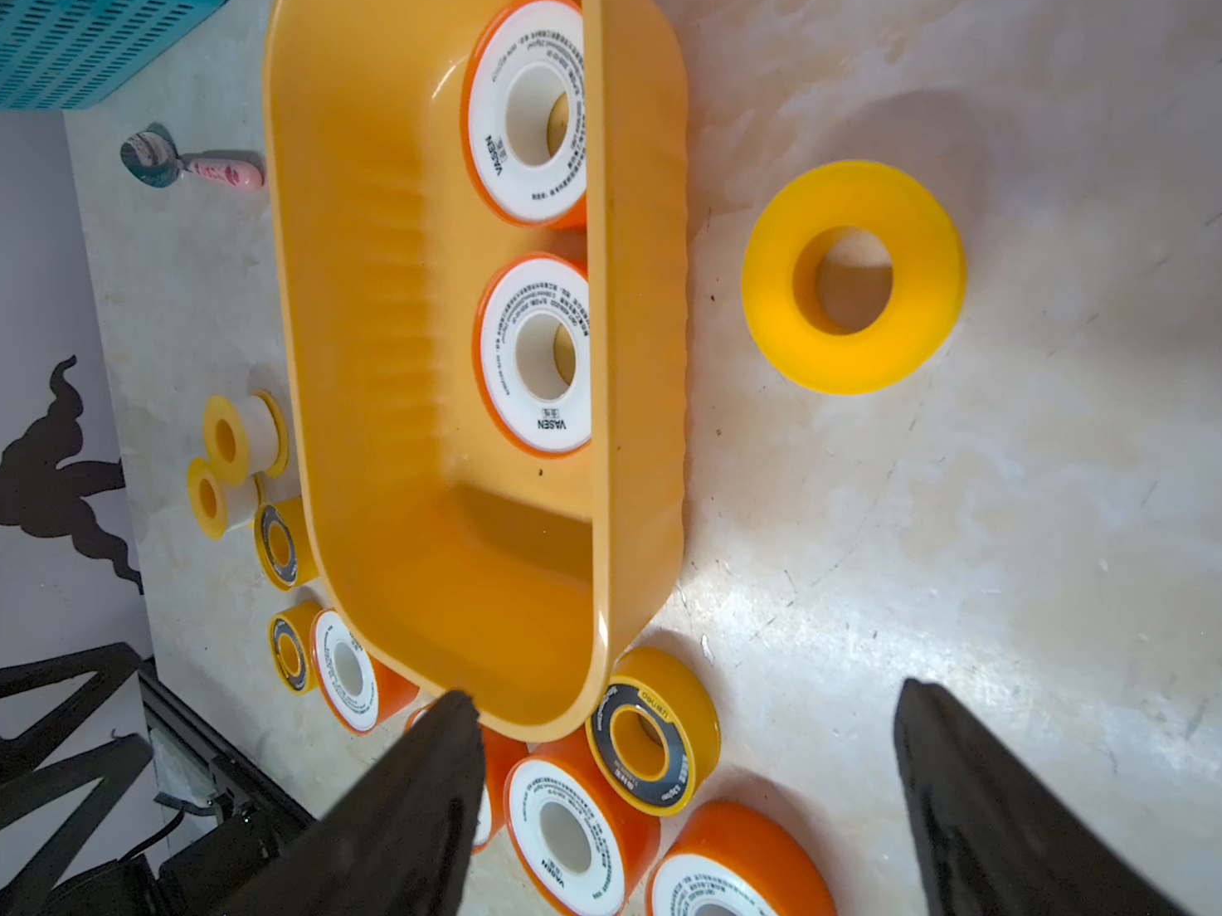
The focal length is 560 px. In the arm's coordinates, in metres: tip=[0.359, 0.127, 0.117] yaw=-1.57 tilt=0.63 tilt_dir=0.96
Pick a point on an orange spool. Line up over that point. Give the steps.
Orange spool: at (739, 866)
Where the gripper would land: (860, 535)
Offset right in the image ~ -0.035 m
Offset up in the image ~ -0.118 m
Image right, in the arm's axes = (cos(yaw), sin(yaw)) = (cos(-1.57), sin(-1.57)) = (0.001, -1.000)
Image up, in the arm's axes = (-sin(yaw), cos(yaw)) = (1.000, 0.001)
Move = offset right * image right + offset up * image up = -0.035 * (0.001, -1.000) + (-0.118) * (1.000, 0.001) = (-0.118, 0.035) m
Target = tip + move = (0.359, 0.127) + (-0.118, 0.035) = (0.241, 0.162) m
Length of the move = sqrt((-0.118)**2 + 0.035**2) = 0.123 m
Lined up before the move (within 0.02 m)? 0.123 >= 0.02, so no
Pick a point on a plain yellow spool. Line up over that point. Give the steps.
Plain yellow spool: at (867, 196)
Where the gripper would land: (860, 535)
Offset right in the image ~ 0.005 m
Offset up in the image ~ 0.094 m
Image right, in the arm's axes = (cos(yaw), sin(yaw)) = (cos(-1.57), sin(-1.57)) = (0.001, -1.000)
Image up, in the arm's axes = (-sin(yaw), cos(yaw)) = (1.000, 0.001)
Move = offset right * image right + offset up * image up = 0.005 * (0.001, -1.000) + 0.094 * (1.000, 0.001) = (0.094, -0.005) m
Target = tip + move = (0.359, 0.127) + (0.094, -0.005) = (0.453, 0.122) m
Length of the move = sqrt(0.094**2 + (-0.005)**2) = 0.094 m
Lined up before the move (within 0.02 m)? 0.094 >= 0.02, so no
